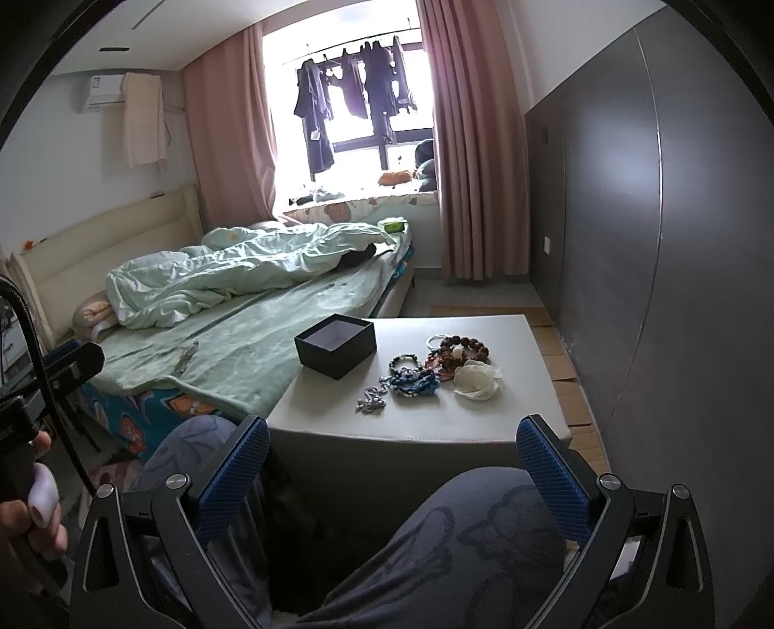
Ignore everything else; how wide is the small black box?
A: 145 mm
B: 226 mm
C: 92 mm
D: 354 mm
A
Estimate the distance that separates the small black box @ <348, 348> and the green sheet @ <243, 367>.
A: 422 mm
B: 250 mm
B
